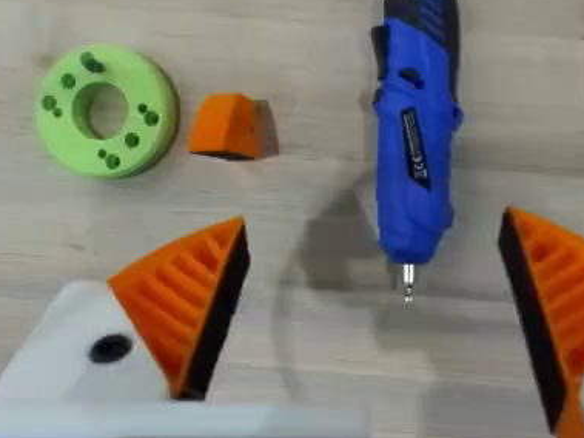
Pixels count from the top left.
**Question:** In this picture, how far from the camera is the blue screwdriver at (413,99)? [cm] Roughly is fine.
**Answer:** Approx. 33 centimetres

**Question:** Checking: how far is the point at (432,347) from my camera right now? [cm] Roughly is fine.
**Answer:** Approx. 38 centimetres

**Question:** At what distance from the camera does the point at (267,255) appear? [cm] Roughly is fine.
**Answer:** Approx. 39 centimetres

